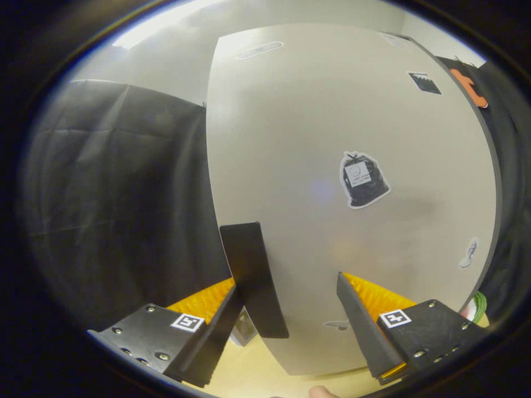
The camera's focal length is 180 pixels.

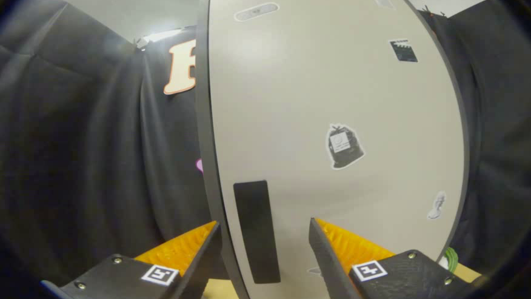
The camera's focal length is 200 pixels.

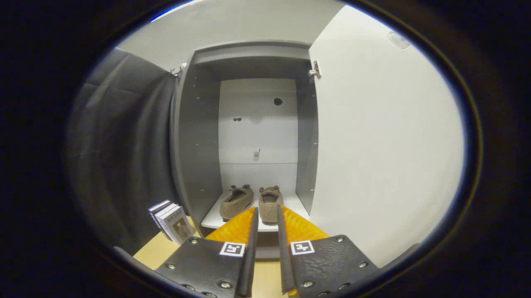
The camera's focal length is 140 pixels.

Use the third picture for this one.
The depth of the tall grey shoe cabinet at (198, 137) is 36.7 cm.
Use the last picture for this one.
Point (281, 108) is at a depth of 55.8 cm.
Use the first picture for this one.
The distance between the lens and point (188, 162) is 80.2 cm.
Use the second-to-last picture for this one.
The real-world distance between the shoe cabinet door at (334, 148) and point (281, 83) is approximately 9.6 cm.
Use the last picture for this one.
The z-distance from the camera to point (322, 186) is 28.9 cm.
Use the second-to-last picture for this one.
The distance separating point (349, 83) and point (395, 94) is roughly 6.1 cm.
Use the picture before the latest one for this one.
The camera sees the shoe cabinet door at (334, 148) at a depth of 19.4 cm.
